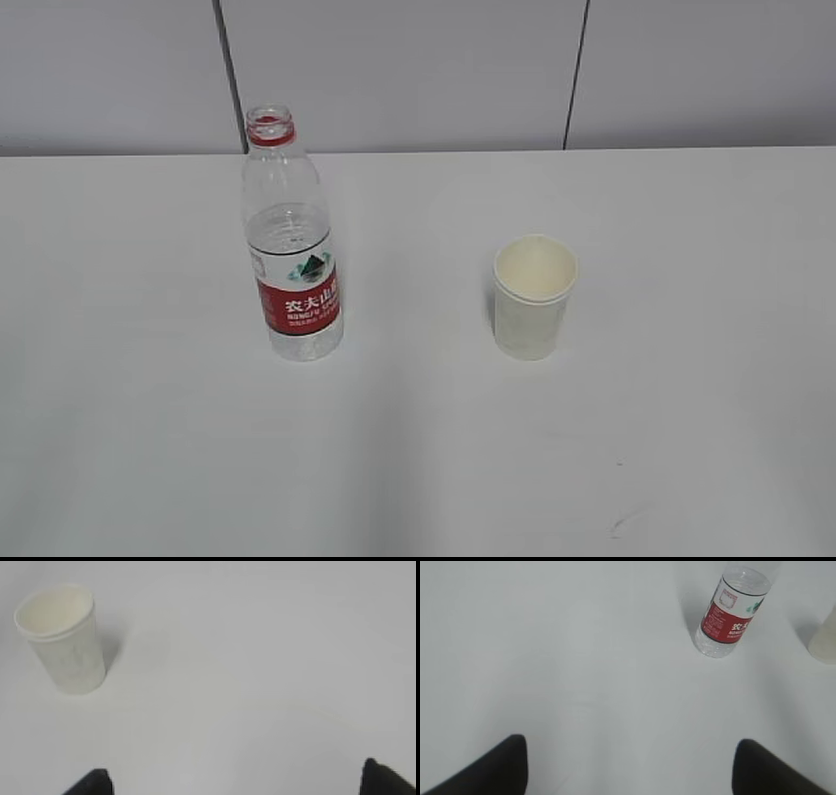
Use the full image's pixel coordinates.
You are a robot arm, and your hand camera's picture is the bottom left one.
length the cup at (62, 637) please
Answer in a sentence.

It's about 10.8 centimetres long.

Give the depth of the cup at (62, 637) relative to the camera. Tell me briefly.

Around 42.5 centimetres.

